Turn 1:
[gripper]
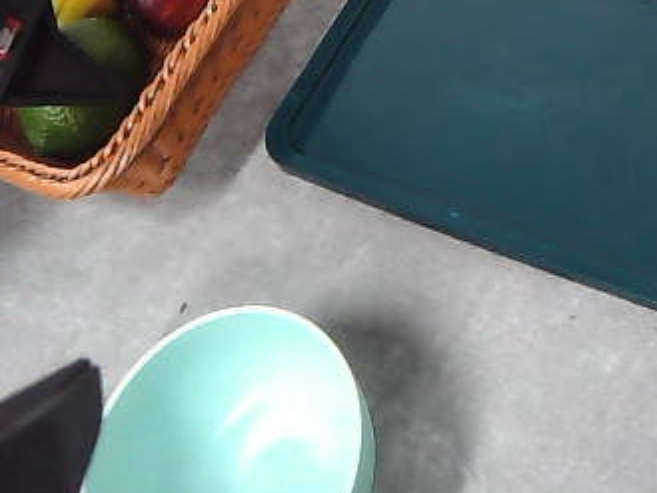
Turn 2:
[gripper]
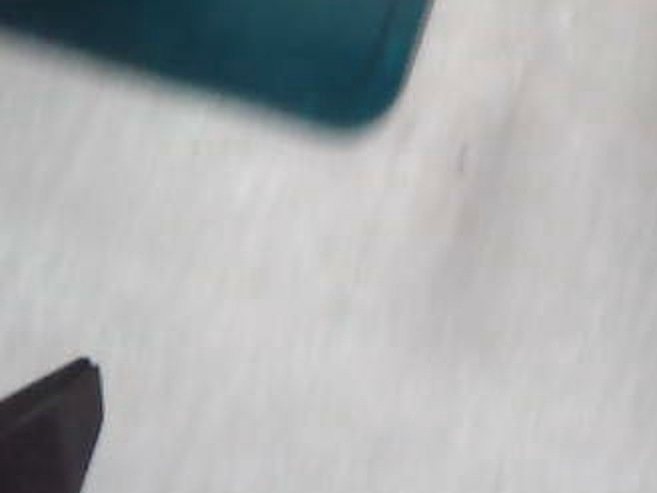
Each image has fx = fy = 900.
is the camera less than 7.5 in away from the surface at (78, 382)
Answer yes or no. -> Yes
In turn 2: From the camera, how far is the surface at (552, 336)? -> Roughly 13.6 in
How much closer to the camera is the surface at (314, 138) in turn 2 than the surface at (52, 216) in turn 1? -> 7.2 in
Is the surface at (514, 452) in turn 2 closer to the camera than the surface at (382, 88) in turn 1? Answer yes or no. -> Yes
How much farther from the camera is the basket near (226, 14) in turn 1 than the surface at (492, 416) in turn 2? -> 4.6 in
